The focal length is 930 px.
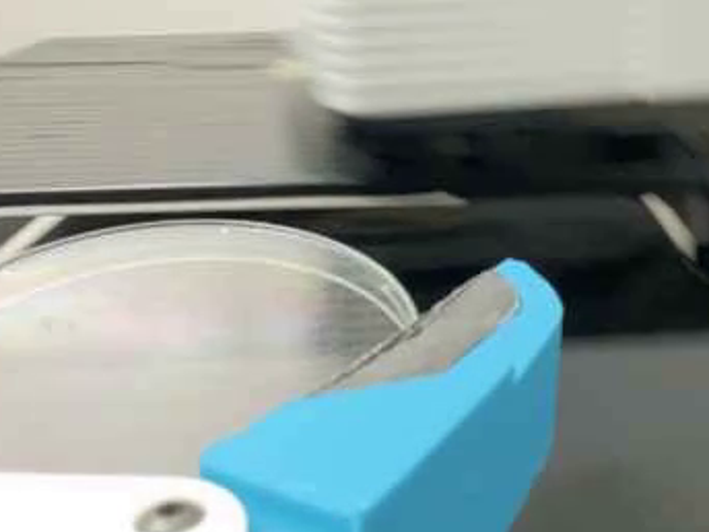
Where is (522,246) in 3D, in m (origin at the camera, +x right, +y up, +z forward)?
(0.143, 0.016, 0.783)

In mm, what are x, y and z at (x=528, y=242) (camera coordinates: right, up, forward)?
(149, 20, 787)

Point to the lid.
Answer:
(145, 347)

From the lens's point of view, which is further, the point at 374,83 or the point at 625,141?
the point at 625,141

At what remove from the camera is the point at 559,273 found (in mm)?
719

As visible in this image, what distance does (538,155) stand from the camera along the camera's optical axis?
436 mm

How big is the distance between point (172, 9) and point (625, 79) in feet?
2.551

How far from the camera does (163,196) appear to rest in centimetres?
44.5

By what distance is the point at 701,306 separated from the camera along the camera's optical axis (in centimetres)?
63.8

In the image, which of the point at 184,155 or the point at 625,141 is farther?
the point at 184,155

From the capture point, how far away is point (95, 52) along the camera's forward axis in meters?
0.911

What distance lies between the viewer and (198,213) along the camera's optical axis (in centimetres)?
44.6

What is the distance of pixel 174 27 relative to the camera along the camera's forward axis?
1052 millimetres

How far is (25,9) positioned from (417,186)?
0.773 meters

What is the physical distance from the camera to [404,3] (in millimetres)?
347

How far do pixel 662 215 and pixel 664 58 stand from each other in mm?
471

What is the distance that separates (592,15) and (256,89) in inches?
14.11
